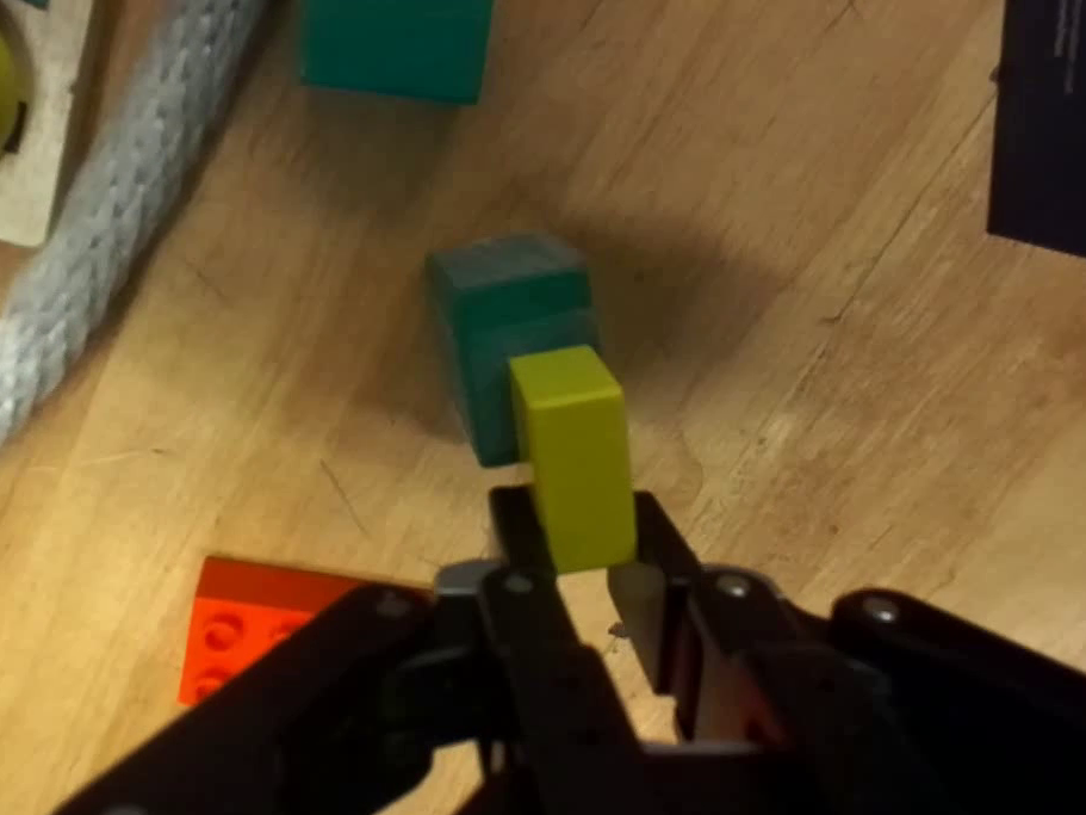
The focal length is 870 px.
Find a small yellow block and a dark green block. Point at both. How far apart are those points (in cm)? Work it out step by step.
Small yellow block: pixel (571, 407), depth ≈ 14.7 cm
Dark green block: pixel (385, 45), depth ≈ 15.9 cm
Offset across the image ≈ 7.3 cm
Depth offset = 15.9 − 14.7 = 1.2 cm
Total distance = √(offset across the image² + depth offset²) = √(7.3² + 1.2²) = 7.4 cm
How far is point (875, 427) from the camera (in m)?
0.223
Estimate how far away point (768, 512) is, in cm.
23.1
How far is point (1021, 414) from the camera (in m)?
0.224
